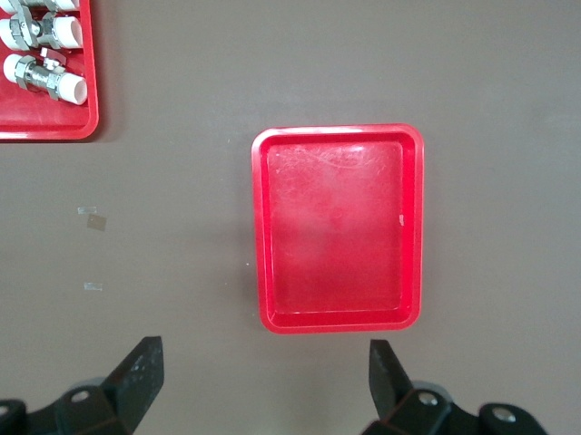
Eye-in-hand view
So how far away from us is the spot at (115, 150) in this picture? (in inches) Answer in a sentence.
It's about 22.3 in away.
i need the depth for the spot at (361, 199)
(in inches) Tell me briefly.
Approximately 22.8 in.
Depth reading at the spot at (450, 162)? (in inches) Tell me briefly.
Depth: 22.5 in.
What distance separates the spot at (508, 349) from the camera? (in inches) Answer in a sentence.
The depth is 24.4 in.
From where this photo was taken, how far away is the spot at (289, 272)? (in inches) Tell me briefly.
About 23.5 in.
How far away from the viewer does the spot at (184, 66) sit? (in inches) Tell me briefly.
21.5 in or so.
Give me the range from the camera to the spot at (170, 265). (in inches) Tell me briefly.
Roughly 23.4 in.
